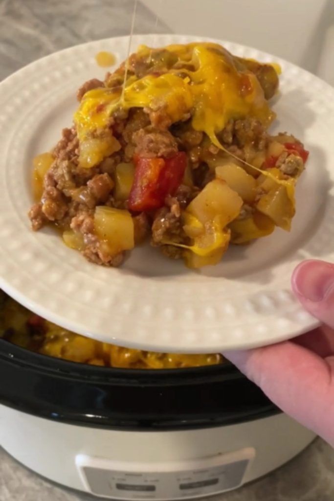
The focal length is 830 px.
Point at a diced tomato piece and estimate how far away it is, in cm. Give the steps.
Pixel: (155, 181)
Edge pixels: (129, 208), (183, 151)
Apparent size = sqrt((183 - 129)^2 + (208 - 151)^2) = 79 px
Real size: about 3.6 cm
Distance from the camera = focal length * real size / apparent size = 830 * 3.6 / 79 = 37.8 cm
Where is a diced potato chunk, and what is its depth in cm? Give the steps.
Pixel: (215, 203)
Edge pixels: (186, 209), (242, 199)
Apparent size = sqrt((242 - 186)^2 + (209 - 199)^2) = 57 px
Real size: about 2.6 cm
Distance from the camera = focal length * real size / apparent size = 830 * 2.6 / 57 = 37.9 cm
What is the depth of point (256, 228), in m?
0.393
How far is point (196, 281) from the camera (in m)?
0.382
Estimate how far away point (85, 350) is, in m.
0.426
